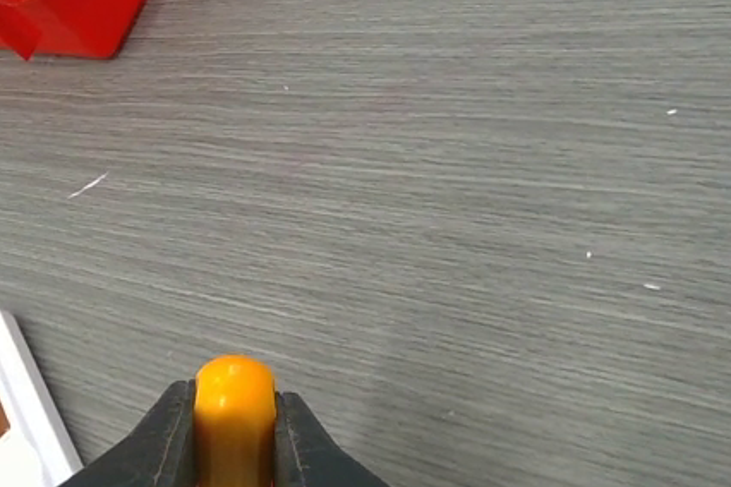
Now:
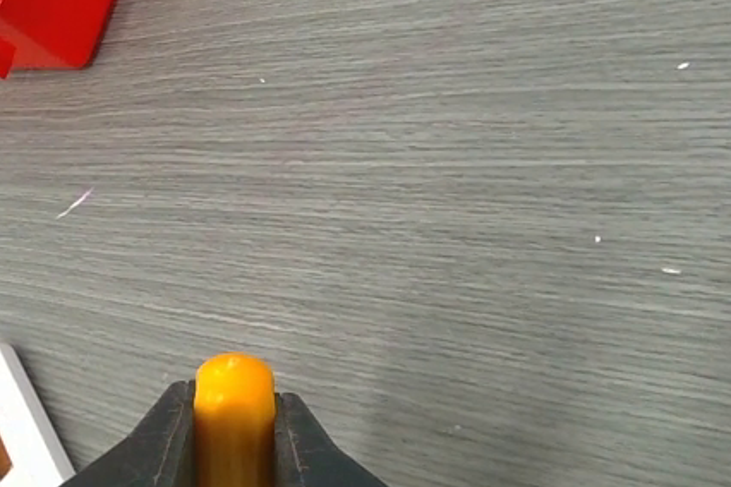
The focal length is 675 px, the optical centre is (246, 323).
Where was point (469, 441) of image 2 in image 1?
[461, 427]
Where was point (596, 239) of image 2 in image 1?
[587, 254]
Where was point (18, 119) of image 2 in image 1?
[35, 100]
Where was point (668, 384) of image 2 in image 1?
[643, 385]
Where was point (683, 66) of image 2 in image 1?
[672, 112]
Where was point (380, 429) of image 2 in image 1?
[378, 412]
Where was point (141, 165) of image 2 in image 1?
[160, 154]
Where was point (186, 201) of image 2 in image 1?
[202, 191]
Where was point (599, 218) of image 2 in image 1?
[591, 236]
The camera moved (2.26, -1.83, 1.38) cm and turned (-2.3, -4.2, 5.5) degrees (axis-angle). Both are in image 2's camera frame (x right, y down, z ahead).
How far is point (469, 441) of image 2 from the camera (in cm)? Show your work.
In image 1: (461, 427)
Lens distortion: small
Without the rotation = (461, 427) rotated by (2.3, 4.2, -5.5) degrees = (524, 378)
Shift in y = 378 − 441 = -63 px
Pixels from centre = 378 − 323 = 55 px
Depth = (focal length × move down − pixels from centre × move ahead) ÷ shift = (675 × (-1.83) − 55 × 1.38) ÷ (-63) = (-1235.25 − 75.9) ÷ (-63) = -1311.15 ÷ (-63) = 20.8 cm
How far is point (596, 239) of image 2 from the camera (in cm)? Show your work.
In image 1: (587, 254)
Lens distortion: small
Without the rotation = (587, 254) rotated by (2.3, 4.2, -5.5) degrees = (644, 187)
Shift in y = 187 − 239 = -52 px
Pixels from centre = 187 − 323 = -136 px
Depth = (focal length × move down − pixels from centre × move ahead) ÷ shift = (675 × (-1.83) − (-136) × 1.38) ÷ (-52) = (-1235.25 − (-187.68)) ÷ (-52) = -1047.57 ÷ (-52) = 20.1 cm
